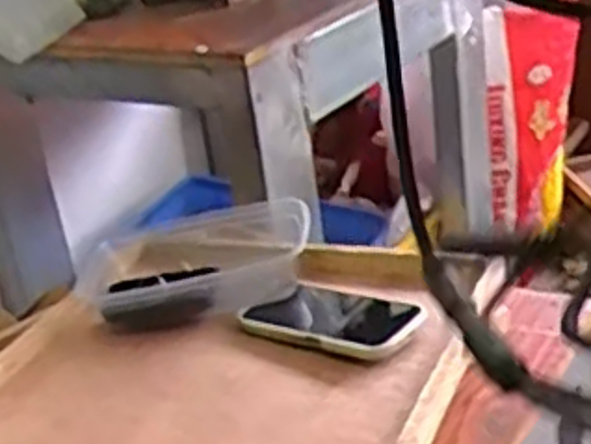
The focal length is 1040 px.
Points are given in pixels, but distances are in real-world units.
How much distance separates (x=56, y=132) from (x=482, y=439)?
0.745m

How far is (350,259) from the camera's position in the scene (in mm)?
1045

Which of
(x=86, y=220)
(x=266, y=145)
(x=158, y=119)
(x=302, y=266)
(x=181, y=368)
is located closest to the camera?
(x=181, y=368)

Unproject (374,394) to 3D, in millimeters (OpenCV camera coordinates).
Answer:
(63, 139, 831)

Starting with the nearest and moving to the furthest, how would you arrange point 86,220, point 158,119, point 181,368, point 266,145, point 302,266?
point 181,368
point 302,266
point 266,145
point 158,119
point 86,220

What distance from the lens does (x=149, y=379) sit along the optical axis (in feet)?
2.880

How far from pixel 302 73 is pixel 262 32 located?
95mm

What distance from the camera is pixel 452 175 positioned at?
1607 millimetres

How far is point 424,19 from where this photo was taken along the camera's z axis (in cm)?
136.9

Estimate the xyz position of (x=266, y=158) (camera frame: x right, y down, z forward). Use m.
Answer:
(-0.031, -0.069, 1.152)

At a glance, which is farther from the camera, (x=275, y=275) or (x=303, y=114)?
(x=303, y=114)

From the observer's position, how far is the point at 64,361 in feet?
2.998

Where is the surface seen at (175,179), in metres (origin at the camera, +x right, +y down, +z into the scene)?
(-0.186, -0.066, 1.645)

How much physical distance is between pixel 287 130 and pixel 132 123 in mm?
339

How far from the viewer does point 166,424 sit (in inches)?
32.59

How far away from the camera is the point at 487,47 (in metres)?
1.524

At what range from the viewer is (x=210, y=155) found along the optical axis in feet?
5.584

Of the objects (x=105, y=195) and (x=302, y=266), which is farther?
(x=105, y=195)

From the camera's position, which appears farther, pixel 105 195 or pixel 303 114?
pixel 105 195

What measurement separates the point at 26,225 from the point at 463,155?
0.664m

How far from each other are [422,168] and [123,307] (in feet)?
2.435

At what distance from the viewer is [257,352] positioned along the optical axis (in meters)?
0.923

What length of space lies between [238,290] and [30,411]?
0.680 feet
